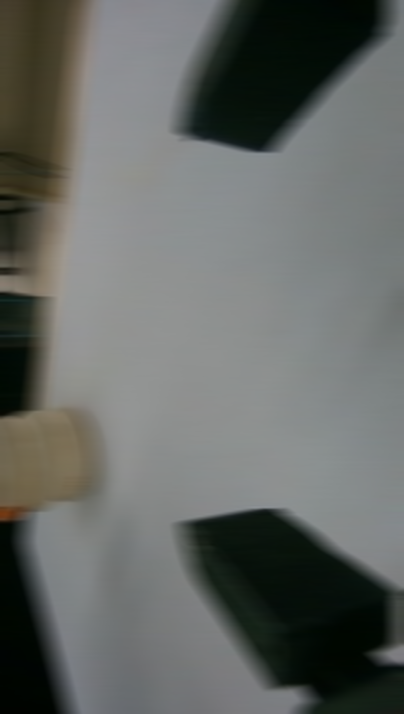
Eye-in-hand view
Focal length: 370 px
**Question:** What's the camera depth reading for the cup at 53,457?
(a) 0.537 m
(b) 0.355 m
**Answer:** b

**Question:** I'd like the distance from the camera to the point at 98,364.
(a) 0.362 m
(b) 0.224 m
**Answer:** a

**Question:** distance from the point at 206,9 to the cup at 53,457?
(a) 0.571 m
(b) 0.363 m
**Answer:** b

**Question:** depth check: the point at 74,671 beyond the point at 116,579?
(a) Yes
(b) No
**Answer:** a

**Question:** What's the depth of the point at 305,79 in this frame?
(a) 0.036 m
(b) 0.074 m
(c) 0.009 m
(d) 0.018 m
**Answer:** b

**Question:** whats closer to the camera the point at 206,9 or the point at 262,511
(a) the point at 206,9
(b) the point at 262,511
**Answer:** b

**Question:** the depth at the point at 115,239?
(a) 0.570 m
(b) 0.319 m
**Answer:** b

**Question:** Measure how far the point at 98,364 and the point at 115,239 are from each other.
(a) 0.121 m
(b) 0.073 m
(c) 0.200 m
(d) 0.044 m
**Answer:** a

